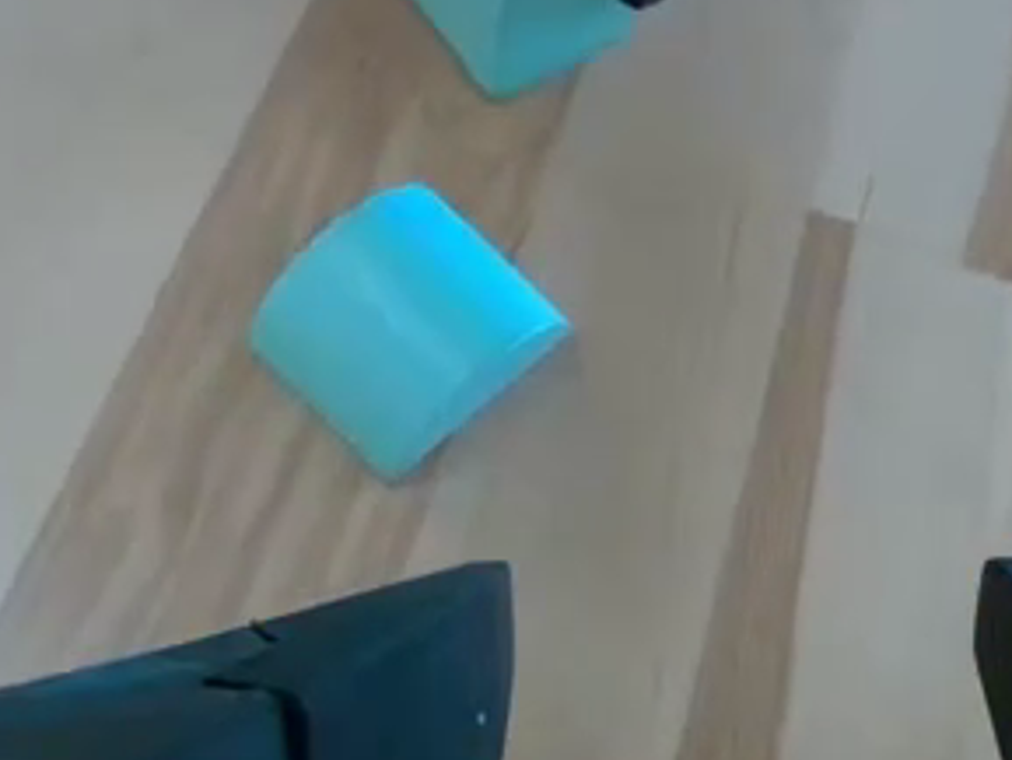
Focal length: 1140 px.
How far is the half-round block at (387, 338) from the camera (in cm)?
16.3
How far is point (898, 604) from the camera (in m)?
0.175
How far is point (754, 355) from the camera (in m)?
0.186
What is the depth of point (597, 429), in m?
0.175
